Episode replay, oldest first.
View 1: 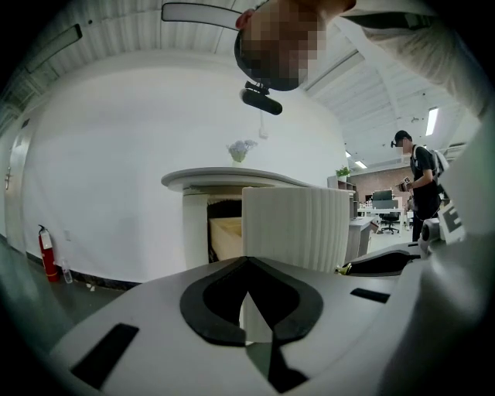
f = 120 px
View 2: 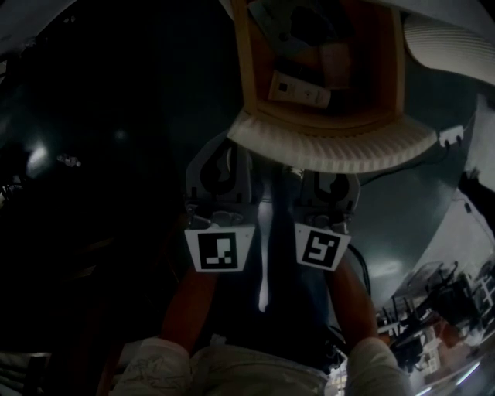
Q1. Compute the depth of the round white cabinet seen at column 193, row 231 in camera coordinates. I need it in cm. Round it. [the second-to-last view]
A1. 34 cm.

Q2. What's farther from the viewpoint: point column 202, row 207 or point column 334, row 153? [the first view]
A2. Point column 334, row 153.

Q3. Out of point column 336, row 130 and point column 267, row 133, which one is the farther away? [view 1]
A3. Point column 336, row 130.

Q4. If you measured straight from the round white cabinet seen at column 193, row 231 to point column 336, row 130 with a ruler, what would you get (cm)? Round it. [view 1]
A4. 285 cm.

